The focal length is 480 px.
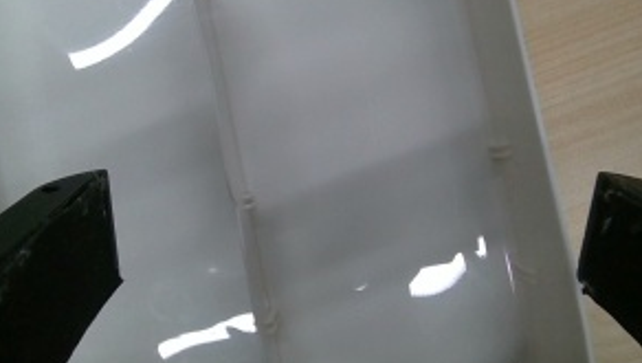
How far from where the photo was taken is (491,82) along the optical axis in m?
0.156

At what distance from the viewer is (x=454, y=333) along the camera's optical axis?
15.9cm

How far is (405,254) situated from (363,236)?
0.015m

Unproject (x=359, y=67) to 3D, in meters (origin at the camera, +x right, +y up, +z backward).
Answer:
(0.013, 0.038, -0.157)

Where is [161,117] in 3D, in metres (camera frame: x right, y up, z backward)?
(-0.054, 0.022, -0.159)

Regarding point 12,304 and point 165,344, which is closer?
point 12,304

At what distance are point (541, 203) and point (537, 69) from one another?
0.143 feet

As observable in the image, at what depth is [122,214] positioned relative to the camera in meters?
0.160

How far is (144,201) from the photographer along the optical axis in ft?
0.525

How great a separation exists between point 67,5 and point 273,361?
0.461ft

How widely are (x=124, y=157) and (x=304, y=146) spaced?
2.42 inches

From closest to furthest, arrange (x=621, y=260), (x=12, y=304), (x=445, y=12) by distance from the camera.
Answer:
(x=12, y=304) < (x=621, y=260) < (x=445, y=12)

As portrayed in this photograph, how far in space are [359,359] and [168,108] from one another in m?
0.105

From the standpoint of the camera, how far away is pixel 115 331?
0.530 ft

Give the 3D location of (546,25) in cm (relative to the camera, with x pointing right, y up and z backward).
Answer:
(7.3, 5.1, -15.5)

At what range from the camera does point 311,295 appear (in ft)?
0.524

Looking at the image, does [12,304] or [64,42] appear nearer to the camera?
[12,304]

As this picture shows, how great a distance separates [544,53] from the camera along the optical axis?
155 millimetres

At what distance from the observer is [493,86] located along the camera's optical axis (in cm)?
15.6

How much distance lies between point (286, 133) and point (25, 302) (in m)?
0.103

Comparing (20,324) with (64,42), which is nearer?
(20,324)

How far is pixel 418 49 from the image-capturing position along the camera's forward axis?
15.6 cm

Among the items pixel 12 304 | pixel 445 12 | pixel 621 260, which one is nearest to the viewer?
pixel 12 304
